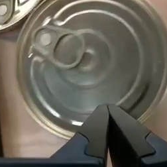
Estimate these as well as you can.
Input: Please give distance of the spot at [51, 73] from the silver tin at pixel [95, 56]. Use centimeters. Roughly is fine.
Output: 3 centimeters
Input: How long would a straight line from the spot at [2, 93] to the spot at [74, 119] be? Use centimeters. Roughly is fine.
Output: 8 centimeters
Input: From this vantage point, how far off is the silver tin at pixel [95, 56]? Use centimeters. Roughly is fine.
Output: 13 centimeters
